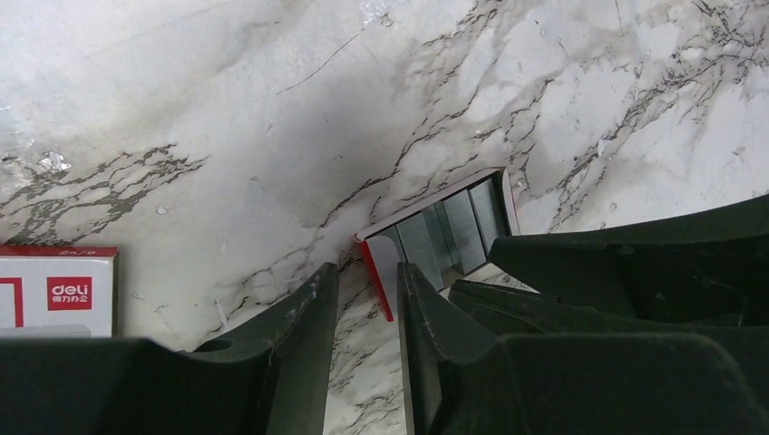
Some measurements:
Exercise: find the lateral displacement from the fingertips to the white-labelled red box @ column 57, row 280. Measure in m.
left 0.084 meters
